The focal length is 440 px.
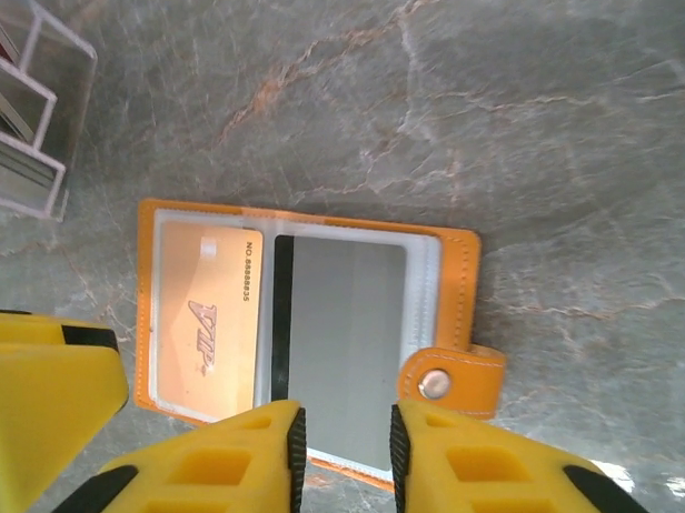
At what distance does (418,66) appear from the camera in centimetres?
15.7

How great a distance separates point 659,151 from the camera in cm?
13.1

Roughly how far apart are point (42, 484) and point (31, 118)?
7.27 inches

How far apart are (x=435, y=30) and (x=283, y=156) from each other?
0.07m

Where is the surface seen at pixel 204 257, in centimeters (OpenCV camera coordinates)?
(-6.1, 0.0, 19.2)

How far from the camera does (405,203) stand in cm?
16.3

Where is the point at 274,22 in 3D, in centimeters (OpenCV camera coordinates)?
(-2.8, -9.7, 17.8)

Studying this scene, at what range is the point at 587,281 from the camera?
0.465 feet

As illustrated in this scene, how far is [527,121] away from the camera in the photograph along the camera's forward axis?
0.14m

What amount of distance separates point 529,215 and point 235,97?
0.13 meters

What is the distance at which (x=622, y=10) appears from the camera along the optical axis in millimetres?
131

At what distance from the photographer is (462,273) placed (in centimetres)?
14.8

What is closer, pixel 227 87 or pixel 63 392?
pixel 63 392

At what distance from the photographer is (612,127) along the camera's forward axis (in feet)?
0.44

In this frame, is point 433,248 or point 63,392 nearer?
point 63,392

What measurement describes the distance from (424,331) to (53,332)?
125mm

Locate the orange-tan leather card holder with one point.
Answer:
(459, 283)

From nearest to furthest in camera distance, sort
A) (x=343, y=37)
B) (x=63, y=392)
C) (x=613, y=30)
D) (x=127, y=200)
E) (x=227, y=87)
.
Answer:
(x=63, y=392), (x=613, y=30), (x=343, y=37), (x=227, y=87), (x=127, y=200)
